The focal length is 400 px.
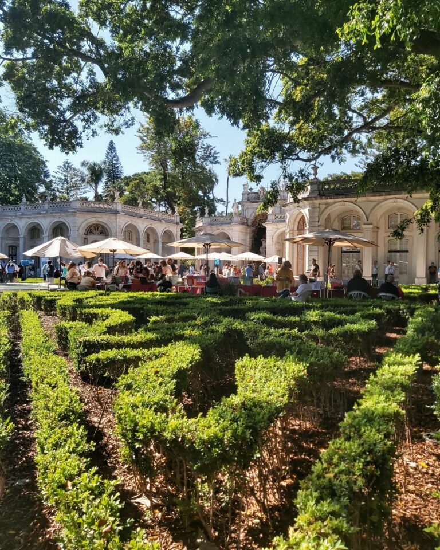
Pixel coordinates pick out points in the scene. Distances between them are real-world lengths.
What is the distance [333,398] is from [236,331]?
7.05ft

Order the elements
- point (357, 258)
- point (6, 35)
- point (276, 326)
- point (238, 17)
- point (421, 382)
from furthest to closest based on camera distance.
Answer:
point (357, 258), point (6, 35), point (238, 17), point (276, 326), point (421, 382)

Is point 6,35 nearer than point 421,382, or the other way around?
point 421,382

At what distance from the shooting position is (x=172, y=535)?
2.75 m

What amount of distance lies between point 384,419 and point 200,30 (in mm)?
9867

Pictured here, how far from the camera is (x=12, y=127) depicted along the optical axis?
12.4 m

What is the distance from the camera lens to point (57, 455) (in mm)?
2730

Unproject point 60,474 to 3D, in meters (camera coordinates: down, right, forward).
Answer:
(1.25, -1.00, 2.54)

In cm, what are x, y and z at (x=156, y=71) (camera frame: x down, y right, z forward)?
(-540, -168, 1068)

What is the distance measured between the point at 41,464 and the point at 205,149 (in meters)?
46.7

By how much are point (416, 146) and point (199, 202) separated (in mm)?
39119

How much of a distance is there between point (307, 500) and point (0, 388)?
3310mm

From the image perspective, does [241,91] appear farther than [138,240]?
No

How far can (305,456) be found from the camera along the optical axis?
147 inches

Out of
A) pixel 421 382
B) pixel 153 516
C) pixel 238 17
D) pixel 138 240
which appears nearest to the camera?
pixel 153 516

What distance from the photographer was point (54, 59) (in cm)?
1080

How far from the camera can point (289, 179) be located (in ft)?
40.2

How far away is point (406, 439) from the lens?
3.90 metres

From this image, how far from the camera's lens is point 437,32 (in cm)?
614

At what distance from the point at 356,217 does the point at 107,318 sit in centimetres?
2118

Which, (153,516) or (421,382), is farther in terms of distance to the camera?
(421,382)

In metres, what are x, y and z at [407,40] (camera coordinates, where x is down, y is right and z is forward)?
(-2.76, 2.21, 4.75)

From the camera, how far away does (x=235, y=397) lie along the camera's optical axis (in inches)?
127
